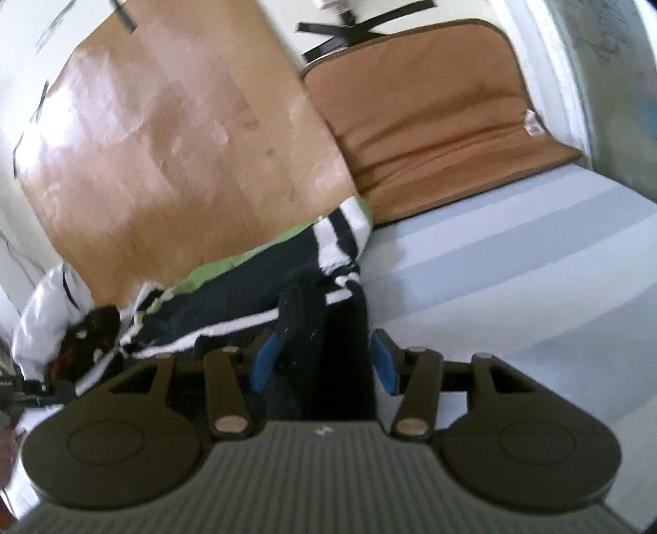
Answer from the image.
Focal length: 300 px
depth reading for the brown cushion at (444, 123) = 440 mm
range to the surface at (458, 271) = 255 mm
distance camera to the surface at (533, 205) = 269 mm
